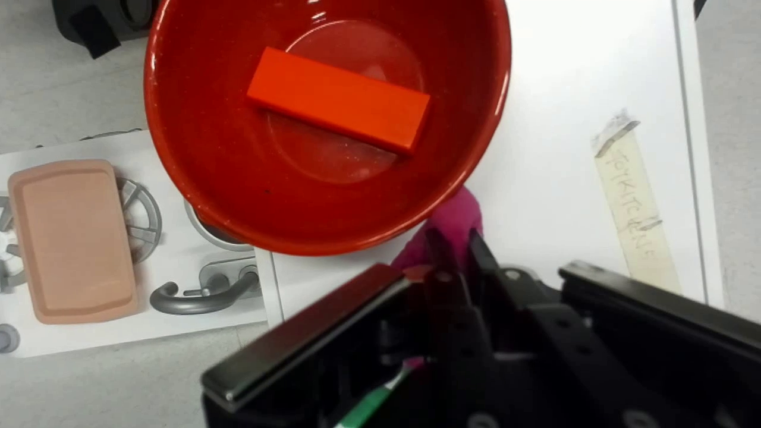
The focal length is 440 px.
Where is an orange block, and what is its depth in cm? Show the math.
Position in the image: (339, 101)
Edges: (254, 72), (421, 125)
Apparent span = sqrt((421 - 254)**2 + (125 - 72)**2) = 175 px
True span ~ 8.7 cm
Distance = focal length * true span / apparent span = 440 * 8.7 / 175 = 21.9 cm
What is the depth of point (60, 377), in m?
1.135
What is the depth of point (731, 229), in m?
1.088
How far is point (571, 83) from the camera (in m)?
0.239
